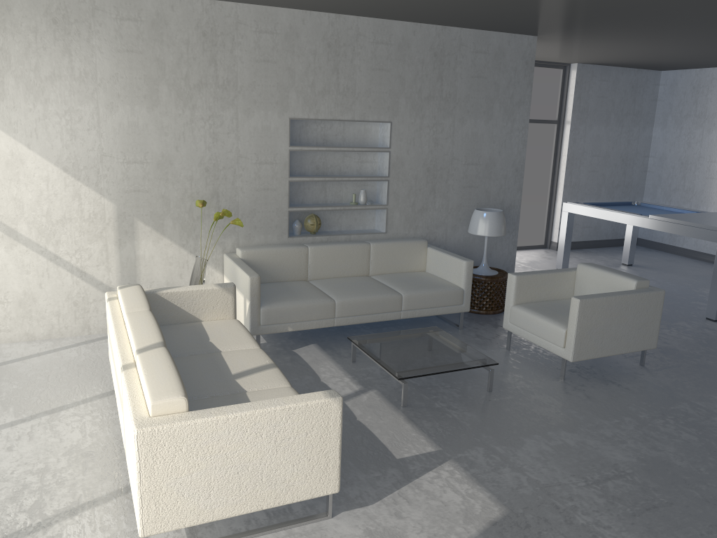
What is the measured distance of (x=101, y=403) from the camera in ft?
12.0

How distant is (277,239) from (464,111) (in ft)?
6.86

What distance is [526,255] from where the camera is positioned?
829 centimetres

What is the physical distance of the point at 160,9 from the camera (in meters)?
4.45

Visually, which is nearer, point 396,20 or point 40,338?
point 40,338

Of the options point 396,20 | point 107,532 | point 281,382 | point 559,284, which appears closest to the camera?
point 107,532

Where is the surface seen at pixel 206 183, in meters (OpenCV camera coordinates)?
(-1.19, -0.67, 4.87)

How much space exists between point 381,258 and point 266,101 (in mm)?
1620

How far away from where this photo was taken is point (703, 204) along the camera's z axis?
8.29m

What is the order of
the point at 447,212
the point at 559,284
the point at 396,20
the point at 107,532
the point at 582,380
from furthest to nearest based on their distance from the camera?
1. the point at 447,212
2. the point at 396,20
3. the point at 559,284
4. the point at 582,380
5. the point at 107,532

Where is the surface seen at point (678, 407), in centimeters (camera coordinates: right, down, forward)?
(201, 87, 389)

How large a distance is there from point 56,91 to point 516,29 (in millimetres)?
3782

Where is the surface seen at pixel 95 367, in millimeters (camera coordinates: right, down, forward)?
(-1765, 660, 4168)

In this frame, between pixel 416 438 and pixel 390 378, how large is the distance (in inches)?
31.9

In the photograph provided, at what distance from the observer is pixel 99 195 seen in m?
4.57

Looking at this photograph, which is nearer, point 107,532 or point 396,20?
point 107,532

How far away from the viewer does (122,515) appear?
8.69 feet

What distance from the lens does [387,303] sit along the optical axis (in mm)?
4815

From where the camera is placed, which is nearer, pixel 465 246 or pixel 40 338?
pixel 40 338

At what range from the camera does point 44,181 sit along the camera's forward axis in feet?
14.4

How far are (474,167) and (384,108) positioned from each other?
109 centimetres

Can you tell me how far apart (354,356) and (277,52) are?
2.43 m

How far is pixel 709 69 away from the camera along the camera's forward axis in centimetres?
809
